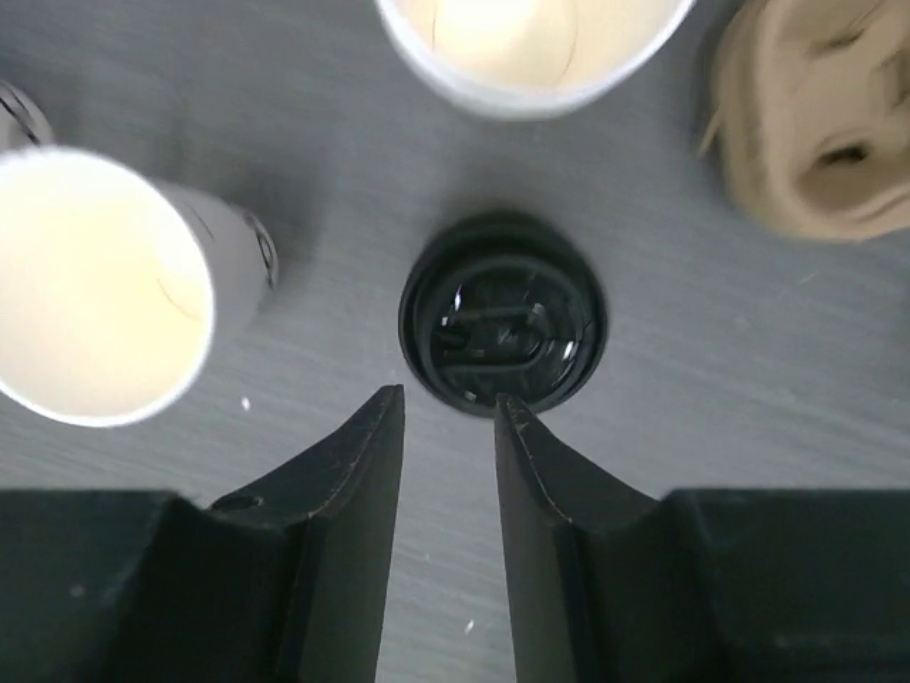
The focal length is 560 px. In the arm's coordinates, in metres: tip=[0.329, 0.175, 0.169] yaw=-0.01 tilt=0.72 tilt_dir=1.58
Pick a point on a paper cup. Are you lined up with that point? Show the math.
Paper cup: at (93, 305)
Where the gripper would land if lowered straight down: (454, 355)
Error right in the image ≈ -0.139 m
Error up in the image ≈ 0.021 m
Image right, in the arm's axes = (cos(yaw), sin(yaw)) = (cos(-0.01), sin(-0.01)) = (1.000, -0.010)
Image up, in the arm's axes = (-sin(yaw), cos(yaw)) = (0.010, 1.000)
Move = error right * image right + error up * image up = -0.139 * (1.000, -0.010) + 0.021 * (0.010, 1.000) = (-0.139, 0.022) m
Goal = tip + move = (0.329, 0.175) + (-0.139, 0.022) = (0.190, 0.197) m
Length of the move = sqrt((-0.139)^2 + 0.022^2) = 0.141 m
Lined up (within 0.02 m)? 0.141 >= 0.02, so no
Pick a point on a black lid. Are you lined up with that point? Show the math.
Black lid: at (504, 312)
Where the gripper would land if lowered straight down: (454, 355)
Error right in the image ≈ 0.020 m
Error up in the image ≈ 0.017 m
Image right, in the arm's axes = (cos(yaw), sin(yaw)) = (cos(-0.01), sin(-0.01)) = (1.000, -0.010)
Image up, in the arm's axes = (-sin(yaw), cos(yaw)) = (0.010, 1.000)
Move = error right * image right + error up * image up = 0.020 * (1.000, -0.010) + 0.017 * (0.010, 1.000) = (0.020, 0.017) m
Goal = tip + move = (0.329, 0.175) + (0.020, 0.017) = (0.349, 0.192) m
Length of the move = sqrt(0.020^2 + 0.017^2) = 0.026 m
Lined up (within 0.02 m)? 0.026 >= 0.02, so no
